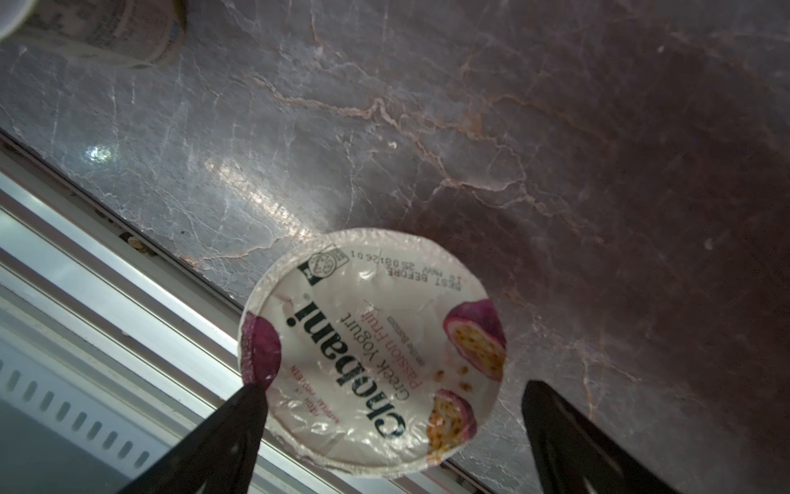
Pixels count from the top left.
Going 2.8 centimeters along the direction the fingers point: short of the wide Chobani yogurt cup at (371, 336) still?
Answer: No
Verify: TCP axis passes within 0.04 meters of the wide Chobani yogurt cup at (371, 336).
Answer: Yes
